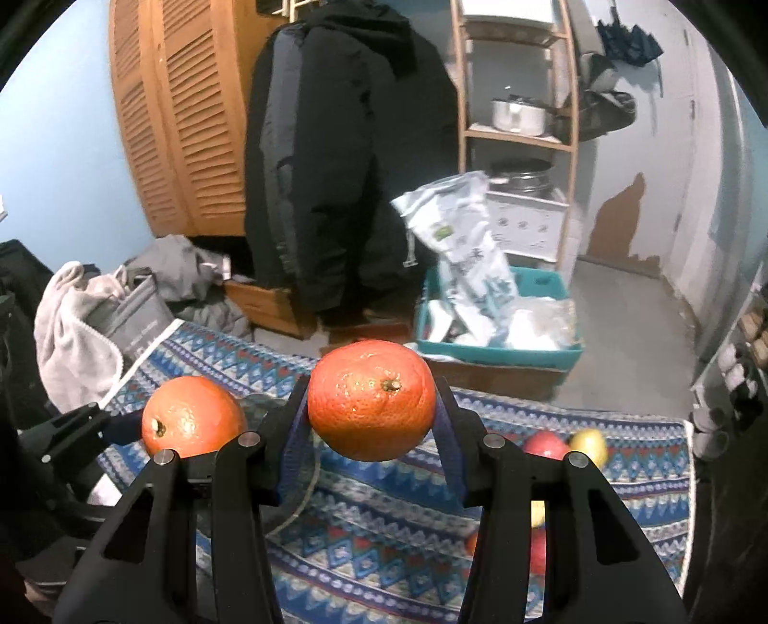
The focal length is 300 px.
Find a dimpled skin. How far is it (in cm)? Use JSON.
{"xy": [371, 400], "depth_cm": 8.6}
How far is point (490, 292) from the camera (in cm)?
58.3
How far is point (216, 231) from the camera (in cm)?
88.4
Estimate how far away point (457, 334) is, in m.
0.624
